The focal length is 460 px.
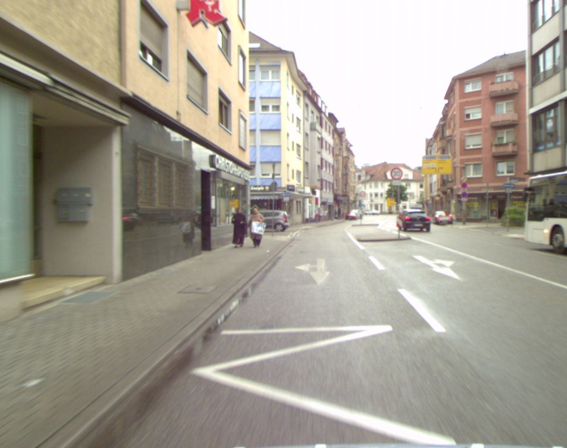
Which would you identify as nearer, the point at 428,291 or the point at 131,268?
the point at 428,291

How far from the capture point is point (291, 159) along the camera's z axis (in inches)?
1711

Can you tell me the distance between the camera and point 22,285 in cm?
657

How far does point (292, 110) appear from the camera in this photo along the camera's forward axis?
43.6 metres

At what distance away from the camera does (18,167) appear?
6.54 meters

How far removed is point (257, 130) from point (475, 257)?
28.6m

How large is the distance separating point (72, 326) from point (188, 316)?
1.58 meters

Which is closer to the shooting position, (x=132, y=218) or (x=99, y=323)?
(x=99, y=323)

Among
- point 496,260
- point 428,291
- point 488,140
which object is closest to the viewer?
point 428,291

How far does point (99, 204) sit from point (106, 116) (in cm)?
173

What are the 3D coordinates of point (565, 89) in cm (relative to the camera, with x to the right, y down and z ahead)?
(1378, -655, 2141)

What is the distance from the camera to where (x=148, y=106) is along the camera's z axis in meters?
10.9

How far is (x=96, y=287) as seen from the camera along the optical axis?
8.92 meters

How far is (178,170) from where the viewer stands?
13.2 metres

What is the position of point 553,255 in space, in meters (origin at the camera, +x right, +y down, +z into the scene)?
(9.24, 1.07, 15.13)

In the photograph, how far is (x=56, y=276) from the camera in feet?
30.8

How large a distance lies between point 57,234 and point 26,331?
328 centimetres

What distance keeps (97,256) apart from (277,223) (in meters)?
24.9

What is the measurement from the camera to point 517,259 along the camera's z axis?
1371 cm

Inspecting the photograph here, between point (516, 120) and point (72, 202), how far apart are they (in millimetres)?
47599

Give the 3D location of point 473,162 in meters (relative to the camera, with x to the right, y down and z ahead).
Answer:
(21.36, -6.94, 50.11)

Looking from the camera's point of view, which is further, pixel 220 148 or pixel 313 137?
pixel 313 137

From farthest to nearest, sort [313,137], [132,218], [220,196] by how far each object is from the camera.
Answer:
1. [313,137]
2. [220,196]
3. [132,218]
